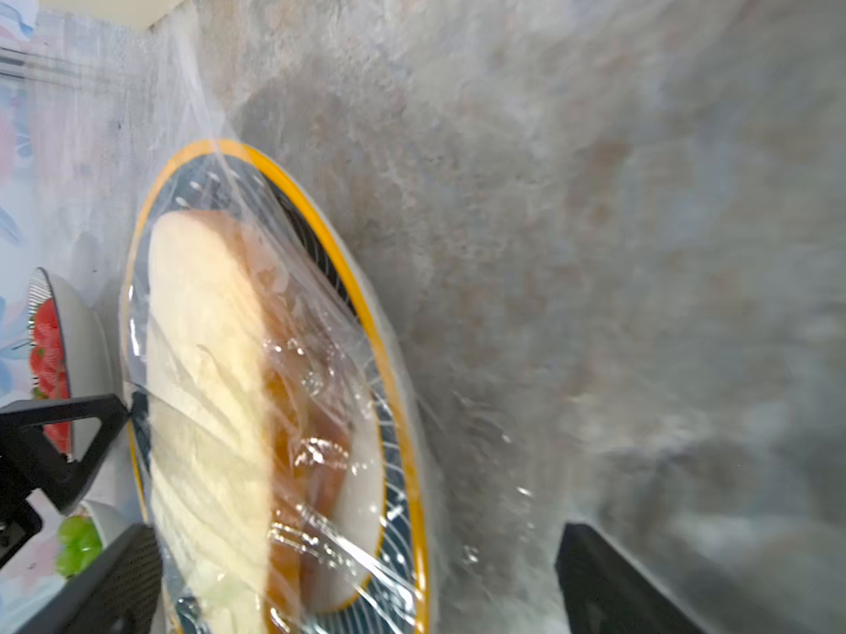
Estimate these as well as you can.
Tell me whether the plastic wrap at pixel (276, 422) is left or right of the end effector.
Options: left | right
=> left
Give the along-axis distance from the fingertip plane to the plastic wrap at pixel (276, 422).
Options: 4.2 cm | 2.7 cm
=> 4.2 cm
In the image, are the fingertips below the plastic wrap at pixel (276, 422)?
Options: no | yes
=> yes
